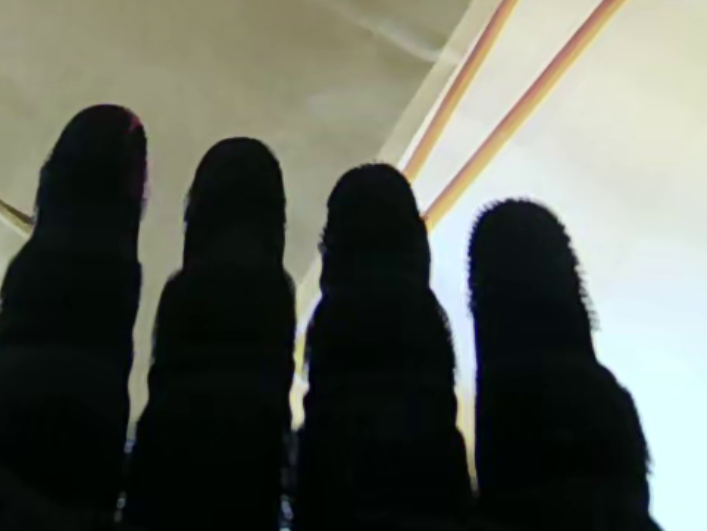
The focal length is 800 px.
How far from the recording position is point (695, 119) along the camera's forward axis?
2.042 ft

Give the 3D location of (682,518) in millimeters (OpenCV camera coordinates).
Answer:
(222, 173, 658)

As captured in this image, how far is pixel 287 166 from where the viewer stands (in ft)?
0.767

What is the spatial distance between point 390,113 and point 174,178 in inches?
2.62

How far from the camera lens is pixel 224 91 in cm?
23.2

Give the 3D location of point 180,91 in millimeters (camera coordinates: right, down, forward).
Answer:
(-52, -52, 234)

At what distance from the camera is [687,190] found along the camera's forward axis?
0.630 meters

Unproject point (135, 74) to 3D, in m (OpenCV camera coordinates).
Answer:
(-0.066, -0.058, 0.235)

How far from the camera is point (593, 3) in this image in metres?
0.621

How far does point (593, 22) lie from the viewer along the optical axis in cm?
62.4

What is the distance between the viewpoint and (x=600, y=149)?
2.081ft

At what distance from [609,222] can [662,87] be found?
10.3 centimetres

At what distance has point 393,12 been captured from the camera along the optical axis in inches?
8.78

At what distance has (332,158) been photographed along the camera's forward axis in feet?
0.760
